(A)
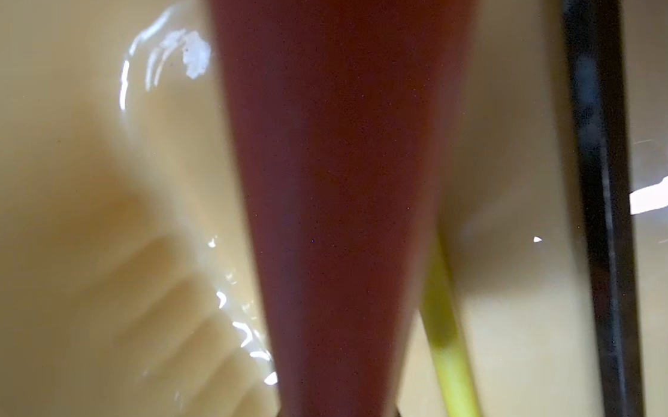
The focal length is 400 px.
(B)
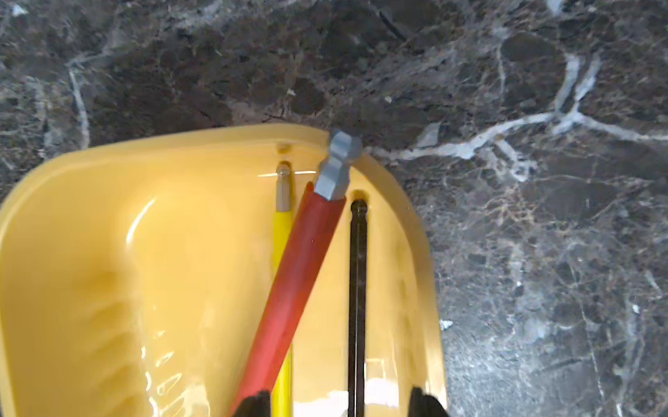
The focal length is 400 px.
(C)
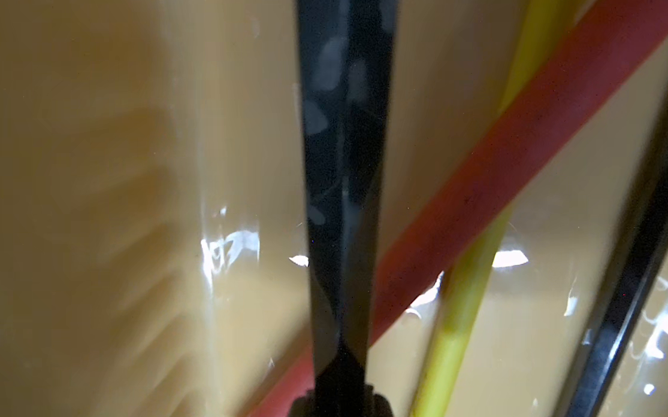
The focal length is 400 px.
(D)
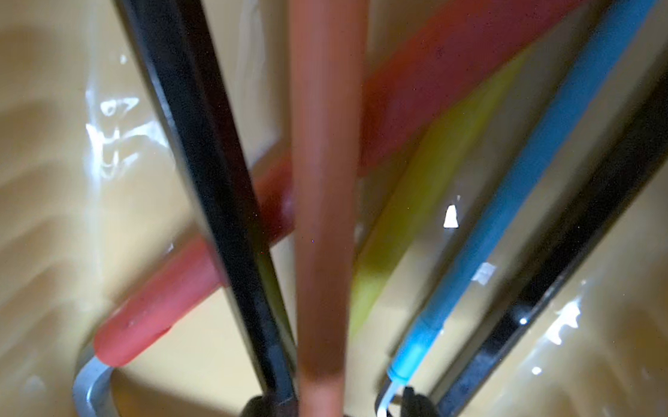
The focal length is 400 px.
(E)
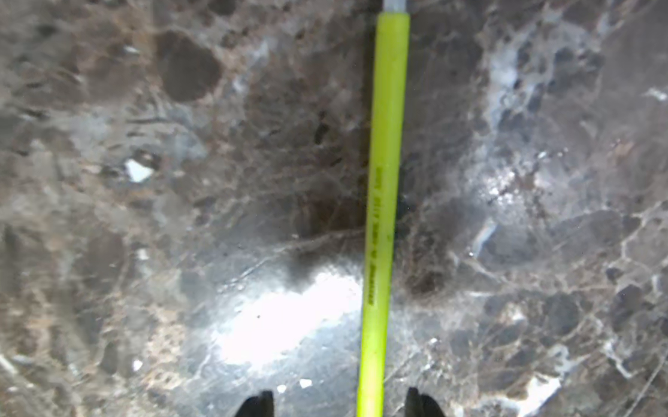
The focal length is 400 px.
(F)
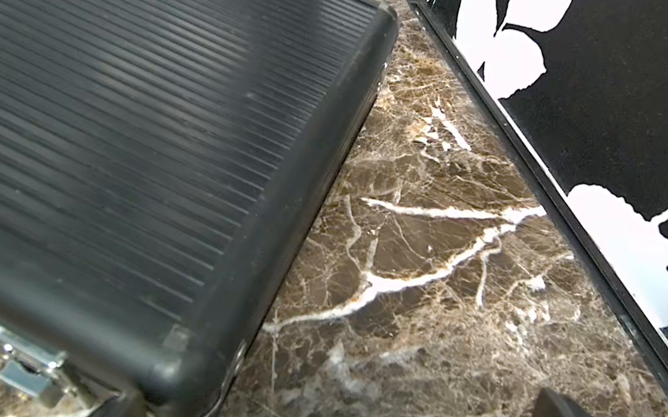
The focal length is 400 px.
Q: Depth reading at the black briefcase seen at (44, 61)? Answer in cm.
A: Approx. 13.9 cm
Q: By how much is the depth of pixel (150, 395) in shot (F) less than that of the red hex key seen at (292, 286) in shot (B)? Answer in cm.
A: 4.4 cm
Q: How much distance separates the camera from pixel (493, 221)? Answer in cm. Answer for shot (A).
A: Approx. 9.2 cm
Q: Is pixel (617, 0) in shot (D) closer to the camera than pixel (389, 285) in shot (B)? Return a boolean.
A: True
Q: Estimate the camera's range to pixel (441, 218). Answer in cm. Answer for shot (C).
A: Approx. 9.3 cm
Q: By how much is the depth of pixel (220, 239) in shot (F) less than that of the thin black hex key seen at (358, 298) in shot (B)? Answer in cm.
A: 8.0 cm
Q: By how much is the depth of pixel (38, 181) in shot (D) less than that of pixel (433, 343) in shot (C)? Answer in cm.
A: 3.3 cm
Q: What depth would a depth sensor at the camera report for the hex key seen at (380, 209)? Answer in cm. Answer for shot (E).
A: Approx. 10.3 cm
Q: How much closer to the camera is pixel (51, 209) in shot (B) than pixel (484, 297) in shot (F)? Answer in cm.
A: 3.9 cm
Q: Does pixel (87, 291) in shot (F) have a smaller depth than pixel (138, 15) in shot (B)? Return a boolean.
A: True
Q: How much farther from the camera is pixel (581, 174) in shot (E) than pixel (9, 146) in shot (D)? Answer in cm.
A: 2.4 cm
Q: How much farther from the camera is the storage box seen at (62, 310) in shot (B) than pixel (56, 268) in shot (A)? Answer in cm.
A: 8.1 cm
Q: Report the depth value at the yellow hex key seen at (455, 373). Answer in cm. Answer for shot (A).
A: Approx. 11.4 cm
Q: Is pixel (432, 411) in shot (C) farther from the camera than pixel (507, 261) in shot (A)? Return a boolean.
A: True
